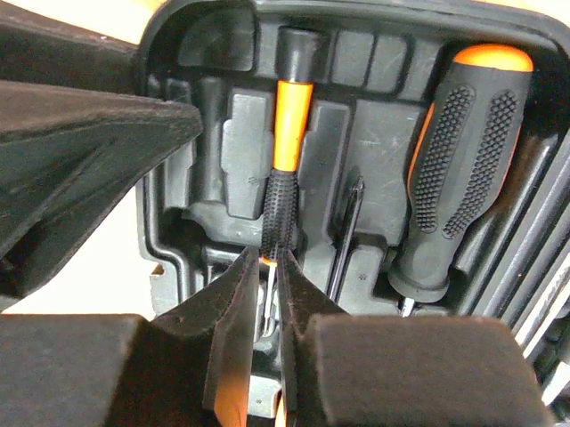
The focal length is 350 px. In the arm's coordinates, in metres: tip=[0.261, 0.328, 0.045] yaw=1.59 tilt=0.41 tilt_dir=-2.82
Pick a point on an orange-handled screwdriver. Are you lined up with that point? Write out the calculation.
Orange-handled screwdriver: at (299, 46)
Where the gripper would land: (268, 252)
Gap right in the picture ~ 0.012 m
Gap up in the picture ~ 0.082 m
Picture right, in the arm's axes = (cos(yaw), sin(yaw)) = (cos(1.59), sin(1.59)) = (-0.019, 1.000)
Picture up, in the arm's axes = (-sin(yaw), cos(yaw)) = (-1.000, -0.019)
Move = gap right * picture right + gap up * picture up = 0.012 * (-0.019, 1.000) + 0.082 * (-1.000, -0.019) = (-0.082, 0.010) m
New position = tip + move = (0.261, 0.328) + (-0.082, 0.010) = (0.179, 0.338) m
Distance to move = sqrt((-0.082)**2 + 0.010**2) = 0.083 m
Lined up (within 0.02 m)? 0.083 >= 0.02, so no
